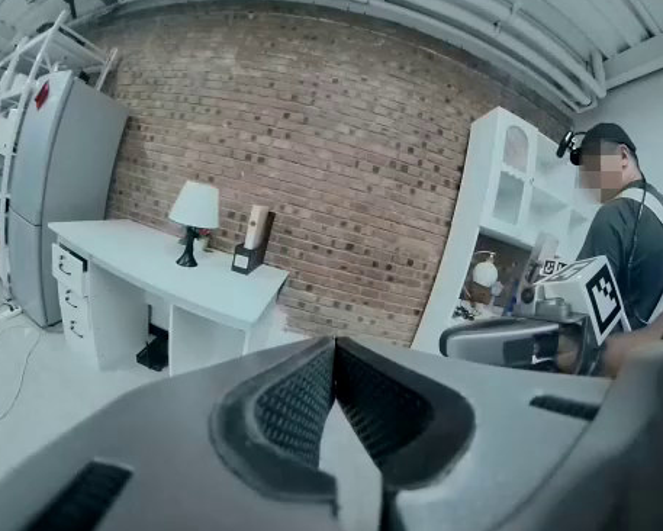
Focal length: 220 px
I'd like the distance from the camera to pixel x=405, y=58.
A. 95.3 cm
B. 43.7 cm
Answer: A
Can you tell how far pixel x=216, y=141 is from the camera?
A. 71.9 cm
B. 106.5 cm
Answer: B
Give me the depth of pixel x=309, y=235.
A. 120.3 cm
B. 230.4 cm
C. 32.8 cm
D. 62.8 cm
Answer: A
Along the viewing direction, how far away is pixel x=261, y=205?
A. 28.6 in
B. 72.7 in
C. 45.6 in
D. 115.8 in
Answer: C
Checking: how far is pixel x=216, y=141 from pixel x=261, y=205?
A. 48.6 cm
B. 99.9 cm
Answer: A
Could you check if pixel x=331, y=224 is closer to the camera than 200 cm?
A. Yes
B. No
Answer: A
